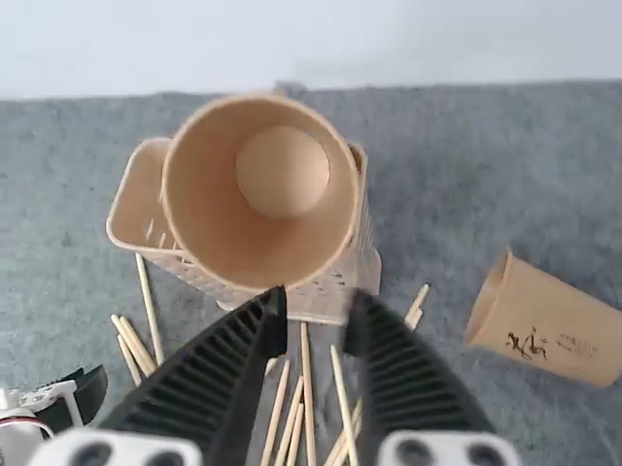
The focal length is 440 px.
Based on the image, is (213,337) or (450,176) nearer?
(213,337)

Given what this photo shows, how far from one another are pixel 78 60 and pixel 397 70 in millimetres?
339

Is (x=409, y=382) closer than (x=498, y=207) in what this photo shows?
Yes

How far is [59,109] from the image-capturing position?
554 millimetres

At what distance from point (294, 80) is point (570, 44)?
10.18 inches

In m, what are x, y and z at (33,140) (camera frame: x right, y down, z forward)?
(-0.355, -0.116, 0.543)

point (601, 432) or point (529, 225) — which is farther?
point (529, 225)

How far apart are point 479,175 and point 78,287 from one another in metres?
0.404

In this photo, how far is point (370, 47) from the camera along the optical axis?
0.413m

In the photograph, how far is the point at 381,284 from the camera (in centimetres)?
37.6

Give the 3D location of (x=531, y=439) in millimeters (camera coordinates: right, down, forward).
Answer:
(147, 143, 306)

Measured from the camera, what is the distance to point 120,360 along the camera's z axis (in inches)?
15.56

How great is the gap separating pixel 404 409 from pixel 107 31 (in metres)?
0.471

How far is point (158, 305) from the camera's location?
413mm

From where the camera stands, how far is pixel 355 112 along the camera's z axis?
46.2cm

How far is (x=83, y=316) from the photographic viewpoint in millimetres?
424

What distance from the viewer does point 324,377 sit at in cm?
35.2
